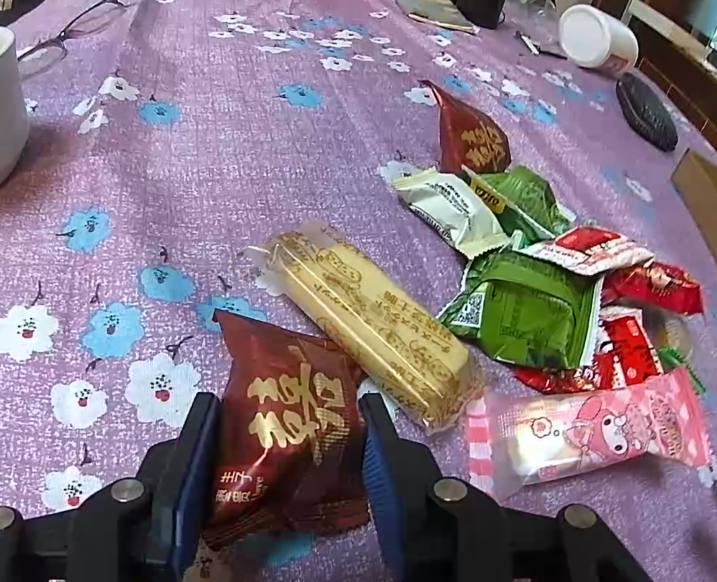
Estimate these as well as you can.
What's the camera's distance to the point at column 572, row 1? Around 1426 mm
Is the point at column 562, row 132 less than 200 mm out from the lens? Reply YES or NO. NO
How far apart are the point at column 605, row 463 and the point at column 562, row 132 in real space, point to point? Around 257 mm
What depth does the camera see the point at column 391, row 381 at? Around 137 mm
Who's farther from the camera here, the point at column 566, row 541 or the point at column 486, row 341? The point at column 486, row 341
